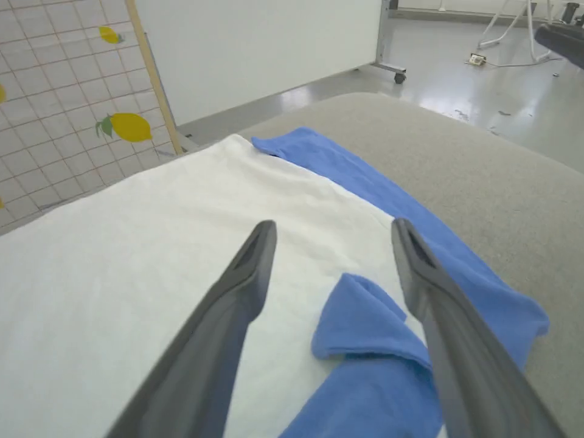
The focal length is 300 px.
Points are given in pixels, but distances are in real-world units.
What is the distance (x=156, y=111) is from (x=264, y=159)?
1.948 feet

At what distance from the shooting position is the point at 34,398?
18.9 cm

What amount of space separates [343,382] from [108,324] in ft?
0.543

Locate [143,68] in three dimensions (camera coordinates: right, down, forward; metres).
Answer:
(-0.358, -0.366, 0.744)

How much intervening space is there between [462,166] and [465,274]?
0.187 m

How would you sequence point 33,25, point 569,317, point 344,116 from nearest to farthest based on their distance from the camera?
point 569,317
point 344,116
point 33,25

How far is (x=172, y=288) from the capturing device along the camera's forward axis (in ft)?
0.790

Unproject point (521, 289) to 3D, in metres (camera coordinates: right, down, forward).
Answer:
(0.205, 0.064, 0.249)

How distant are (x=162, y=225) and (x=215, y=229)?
4.9 cm

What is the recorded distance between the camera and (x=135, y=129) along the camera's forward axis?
2.675ft

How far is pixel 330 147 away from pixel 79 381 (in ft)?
1.072

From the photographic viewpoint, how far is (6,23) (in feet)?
1.836

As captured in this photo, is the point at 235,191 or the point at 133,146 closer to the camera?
the point at 235,191

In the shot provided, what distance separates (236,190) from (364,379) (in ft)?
0.713

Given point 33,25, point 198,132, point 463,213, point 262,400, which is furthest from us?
point 198,132

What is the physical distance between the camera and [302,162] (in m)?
0.367

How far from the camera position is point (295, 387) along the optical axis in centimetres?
19.3

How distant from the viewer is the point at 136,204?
0.312 metres

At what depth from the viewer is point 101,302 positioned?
0.233m

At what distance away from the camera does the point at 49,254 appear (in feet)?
0.877

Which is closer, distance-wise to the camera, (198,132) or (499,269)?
(499,269)

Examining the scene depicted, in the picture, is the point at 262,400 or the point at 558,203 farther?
the point at 558,203

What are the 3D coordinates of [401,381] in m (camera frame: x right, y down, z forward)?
(0.071, 0.106, 0.191)
